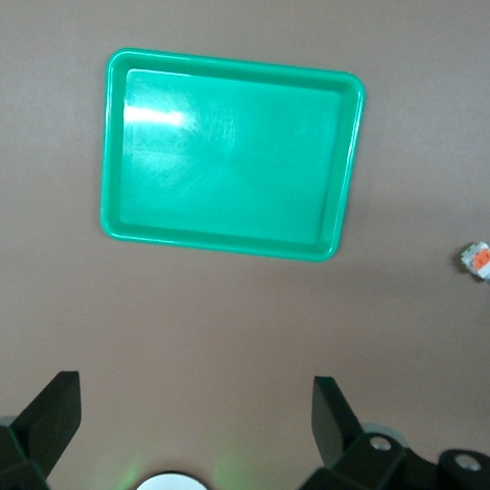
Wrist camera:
What depth would a depth sensor at the camera report for the green tray? Report lengths in cm.

about 55.2 cm

narrower than 10 cm, the green tray?

no

